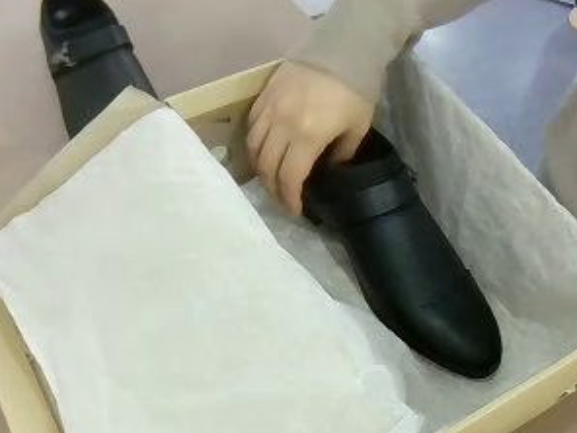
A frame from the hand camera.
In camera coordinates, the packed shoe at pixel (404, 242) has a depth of 530 millimetres.
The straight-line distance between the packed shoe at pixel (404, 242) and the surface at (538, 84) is 1934 millimetres.
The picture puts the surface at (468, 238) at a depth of 581 millimetres.
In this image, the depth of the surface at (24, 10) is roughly 839 millimetres.
